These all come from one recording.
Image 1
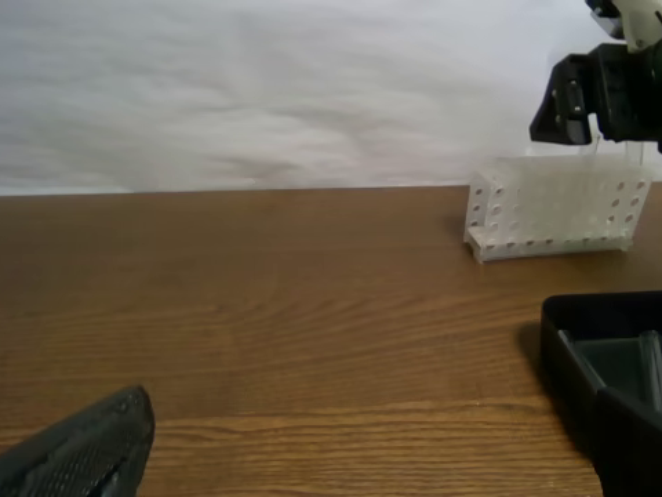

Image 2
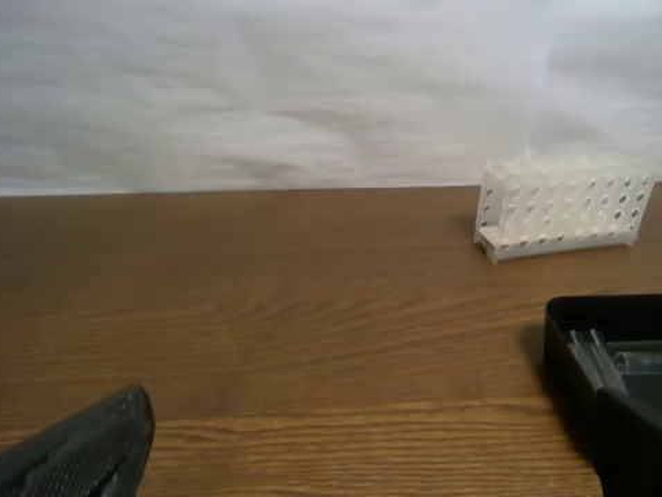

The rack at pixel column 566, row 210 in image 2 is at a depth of 46.3 centimeters.
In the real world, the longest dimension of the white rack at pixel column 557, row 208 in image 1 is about 18.9 centimeters.
